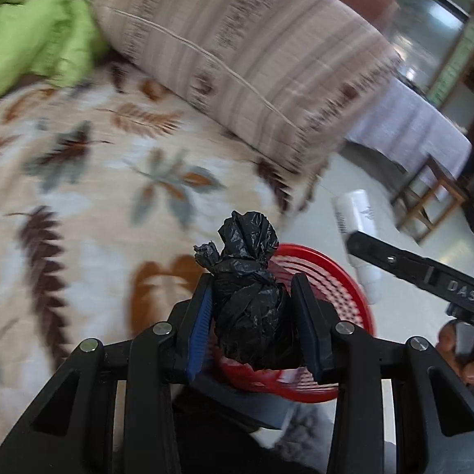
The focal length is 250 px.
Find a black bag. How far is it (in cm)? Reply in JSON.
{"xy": [253, 316], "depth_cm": 9.5}
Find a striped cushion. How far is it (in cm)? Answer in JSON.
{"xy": [258, 47], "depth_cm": 37.4}
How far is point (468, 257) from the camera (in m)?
1.73
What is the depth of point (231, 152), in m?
0.46
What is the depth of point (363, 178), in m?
1.77
